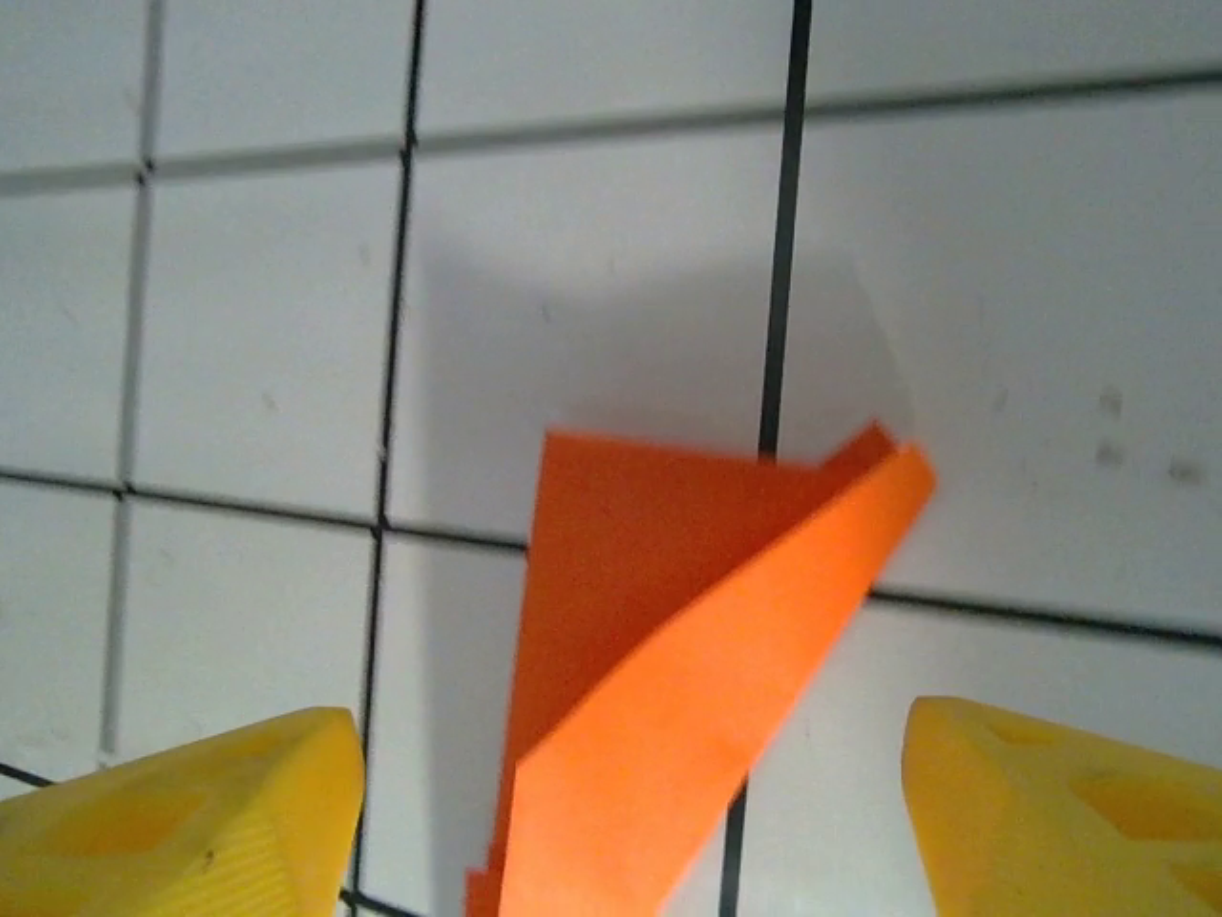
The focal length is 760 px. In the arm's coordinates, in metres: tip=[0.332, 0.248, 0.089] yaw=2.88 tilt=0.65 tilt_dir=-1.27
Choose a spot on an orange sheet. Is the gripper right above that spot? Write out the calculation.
Orange sheet: pixel (697, 581)
Spot straight below the gripper: (743, 659)
Offset right in the image: about -0.010 m
Offset up in the image: about 0.015 m
Image right, in the arm's axes = (cos(yaw), sin(yaw)) = (cos(2.88), sin(2.88)) = (-0.966, 0.259)
Image up, in the arm's axes = (-sin(yaw), cos(yaw)) = (-0.259, -0.966)
Move = offset right * image right + offset up * image up = -0.010 * (-0.966, 0.259) + 0.015 * (-0.259, -0.966) = (0.006, -0.017) m
New position = tip + move = (0.332, 0.248) + (0.006, -0.017) = (0.338, 0.231) m
Length of the move = sqrt(0.006^2 + (-0.017)^2) = 0.018 m
Lined up (within 0.02 m)? 0.018 < 0.02, so yes
